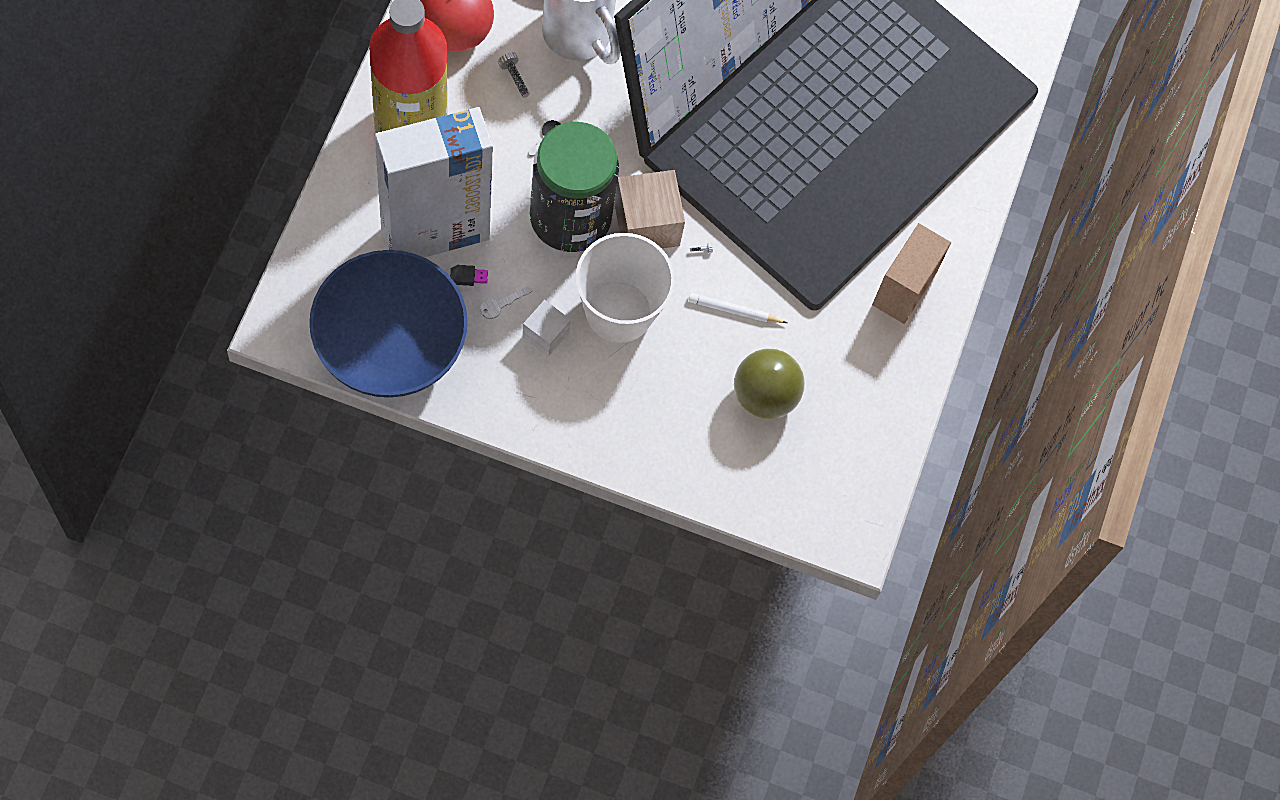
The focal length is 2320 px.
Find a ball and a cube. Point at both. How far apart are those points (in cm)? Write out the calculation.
Ball: at (769, 383), depth ≈ 205.0 cm
Cube: at (651, 207), depth ≈ 211.1 cm
Gap across the image ≈ 19.1 cm
Depth gap = 211.1 − 205.0 = 6.1 cm
Straight-line distance = √(gap across the image² + depth gap²) = √(19.1² + 6.1²) = 20.1 cm
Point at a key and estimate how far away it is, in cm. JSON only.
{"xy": [498, 305], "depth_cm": 212.0}
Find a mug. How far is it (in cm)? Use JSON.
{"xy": [581, 29], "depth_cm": 216.4}
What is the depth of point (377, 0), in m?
3.236
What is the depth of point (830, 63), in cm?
222.4
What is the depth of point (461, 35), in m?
2.165
